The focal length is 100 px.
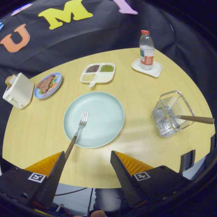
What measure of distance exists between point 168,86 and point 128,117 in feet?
0.775

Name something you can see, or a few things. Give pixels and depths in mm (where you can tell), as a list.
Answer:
- wooden-handled spoon (195, 119)
- wire cutlery holder (170, 113)
- round wooden table (38, 132): 309 mm
- pale green round plate (102, 120): 300 mm
- fork (77, 132): 267 mm

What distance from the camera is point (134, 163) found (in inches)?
3.98

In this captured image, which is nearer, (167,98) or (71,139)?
(167,98)

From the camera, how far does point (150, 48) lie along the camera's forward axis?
28.7 centimetres

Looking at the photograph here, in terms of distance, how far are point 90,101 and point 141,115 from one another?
0.184 meters

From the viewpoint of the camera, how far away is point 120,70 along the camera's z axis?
430 millimetres

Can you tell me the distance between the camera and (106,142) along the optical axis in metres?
0.242

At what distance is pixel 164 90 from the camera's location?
32.6 cm

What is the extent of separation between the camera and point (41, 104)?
399 millimetres

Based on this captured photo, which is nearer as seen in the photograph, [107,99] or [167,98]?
[167,98]

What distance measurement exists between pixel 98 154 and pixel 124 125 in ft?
0.403

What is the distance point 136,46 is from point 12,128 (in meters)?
1.162

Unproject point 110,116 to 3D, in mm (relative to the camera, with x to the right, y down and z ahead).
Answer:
(6, 29, 302)

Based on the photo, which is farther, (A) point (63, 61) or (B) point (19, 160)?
(A) point (63, 61)

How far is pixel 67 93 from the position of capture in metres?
0.405

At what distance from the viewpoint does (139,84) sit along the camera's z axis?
36.1 centimetres

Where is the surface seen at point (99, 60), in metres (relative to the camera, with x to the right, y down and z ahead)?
(-0.040, -0.328, 0.515)
